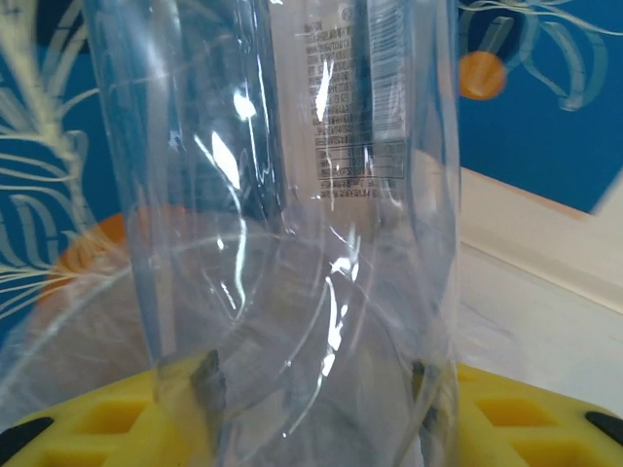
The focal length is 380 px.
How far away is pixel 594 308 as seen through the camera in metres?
0.54

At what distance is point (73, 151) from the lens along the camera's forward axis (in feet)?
0.68

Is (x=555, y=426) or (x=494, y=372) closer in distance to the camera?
(x=555, y=426)

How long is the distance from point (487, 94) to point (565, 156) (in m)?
0.12

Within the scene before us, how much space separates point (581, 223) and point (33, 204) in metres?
0.58

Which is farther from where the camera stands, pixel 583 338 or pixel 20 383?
pixel 583 338

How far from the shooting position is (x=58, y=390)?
0.22 metres

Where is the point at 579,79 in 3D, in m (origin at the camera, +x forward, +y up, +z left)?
(0.402, 0.163, -0.284)

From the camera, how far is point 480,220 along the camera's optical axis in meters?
0.59

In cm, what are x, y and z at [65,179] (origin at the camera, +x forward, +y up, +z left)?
(20.9, 2.9, 13.6)

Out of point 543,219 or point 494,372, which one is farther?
point 543,219

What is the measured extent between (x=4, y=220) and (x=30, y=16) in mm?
98

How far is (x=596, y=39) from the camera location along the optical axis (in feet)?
1.23

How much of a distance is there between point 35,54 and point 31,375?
0.17 m

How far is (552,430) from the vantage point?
0.06 m

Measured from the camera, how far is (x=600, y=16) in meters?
0.36

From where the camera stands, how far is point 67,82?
7.46 inches
